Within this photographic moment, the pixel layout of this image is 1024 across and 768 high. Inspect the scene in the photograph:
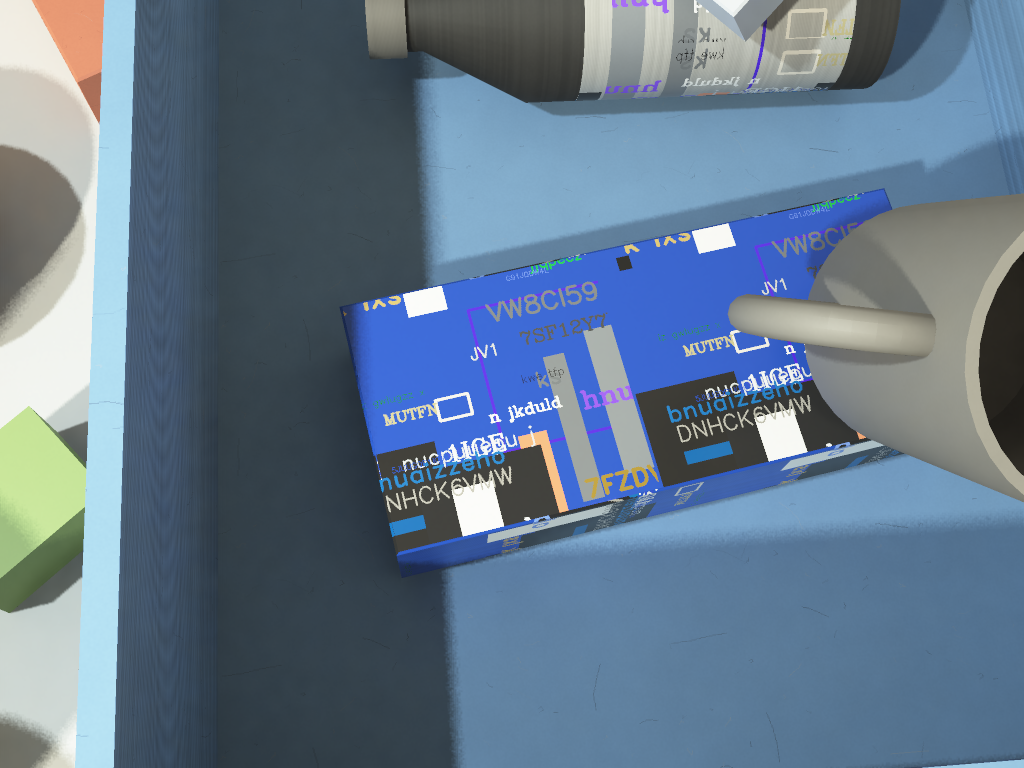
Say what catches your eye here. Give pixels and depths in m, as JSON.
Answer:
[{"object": "box", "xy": [597, 387], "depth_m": 0.367}]

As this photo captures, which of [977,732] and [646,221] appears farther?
[646,221]

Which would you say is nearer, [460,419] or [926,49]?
[460,419]

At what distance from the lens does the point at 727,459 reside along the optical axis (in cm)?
36.2

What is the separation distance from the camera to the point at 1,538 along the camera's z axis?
1.171 feet

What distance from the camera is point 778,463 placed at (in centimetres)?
36.4

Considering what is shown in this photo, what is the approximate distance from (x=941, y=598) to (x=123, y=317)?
26.7 cm

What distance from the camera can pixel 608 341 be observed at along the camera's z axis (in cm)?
37.2

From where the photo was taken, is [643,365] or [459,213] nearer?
[643,365]

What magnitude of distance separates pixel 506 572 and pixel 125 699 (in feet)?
0.485

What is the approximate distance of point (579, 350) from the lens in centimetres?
37.1

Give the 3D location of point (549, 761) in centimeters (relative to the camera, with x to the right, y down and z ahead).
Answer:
(1.1, 11.5, 36.8)

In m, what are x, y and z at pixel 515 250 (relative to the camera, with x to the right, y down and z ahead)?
(0.001, -0.047, 0.423)

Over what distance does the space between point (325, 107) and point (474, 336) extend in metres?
0.123

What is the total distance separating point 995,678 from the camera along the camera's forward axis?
1.254 feet

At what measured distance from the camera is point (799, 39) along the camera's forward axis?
1.313 ft

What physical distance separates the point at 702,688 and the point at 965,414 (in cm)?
15.2

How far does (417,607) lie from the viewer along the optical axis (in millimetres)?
381
